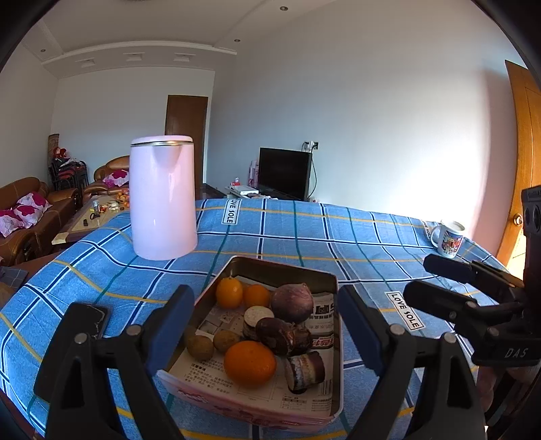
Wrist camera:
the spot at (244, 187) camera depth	241.7 cm
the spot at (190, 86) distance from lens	334.5 cm
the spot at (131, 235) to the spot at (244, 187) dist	210.8 cm
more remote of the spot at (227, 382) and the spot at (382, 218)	the spot at (382, 218)
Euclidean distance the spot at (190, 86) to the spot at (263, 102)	230.0 cm
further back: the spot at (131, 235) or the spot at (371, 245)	the spot at (371, 245)
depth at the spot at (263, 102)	230.0 cm
